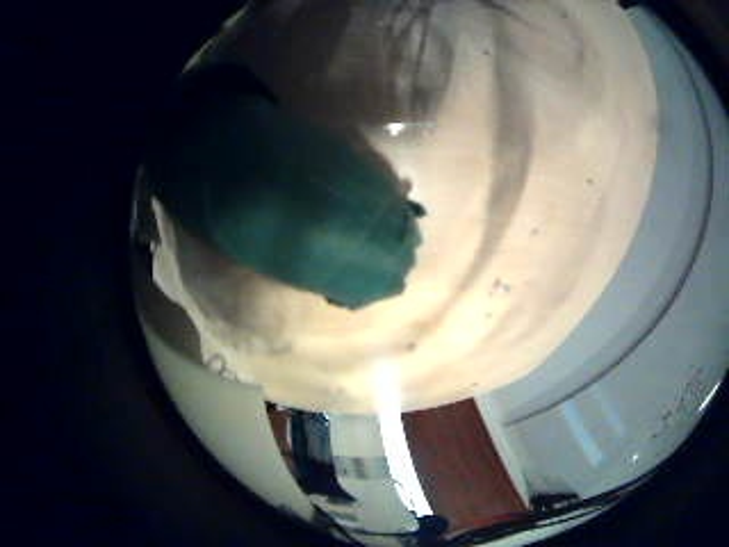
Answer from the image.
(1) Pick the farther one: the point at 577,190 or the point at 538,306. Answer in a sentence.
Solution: The farther one is the point at 538,306.
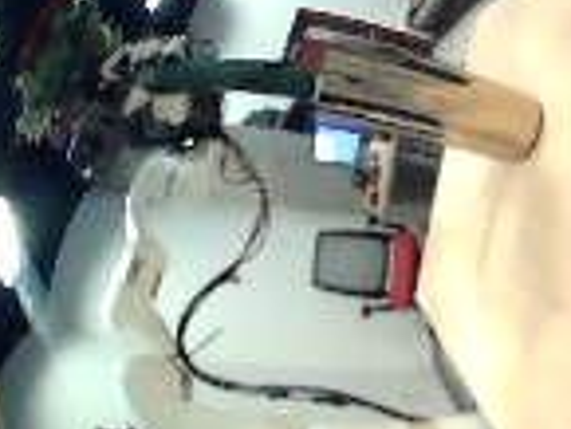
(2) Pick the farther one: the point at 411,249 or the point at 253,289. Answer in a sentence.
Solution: The farther one is the point at 253,289.
